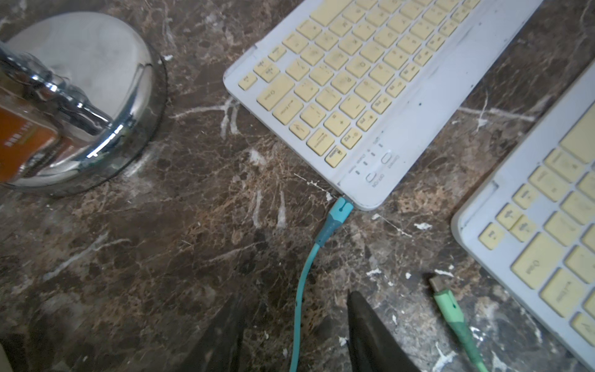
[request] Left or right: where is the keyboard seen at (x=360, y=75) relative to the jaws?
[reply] Right
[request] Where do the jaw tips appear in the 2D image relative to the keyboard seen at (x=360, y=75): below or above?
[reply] Below
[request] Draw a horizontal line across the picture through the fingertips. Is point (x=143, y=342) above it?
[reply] No
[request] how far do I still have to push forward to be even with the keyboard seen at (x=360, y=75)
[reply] Around 11.2 centimetres
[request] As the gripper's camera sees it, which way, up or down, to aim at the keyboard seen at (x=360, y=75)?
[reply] Up
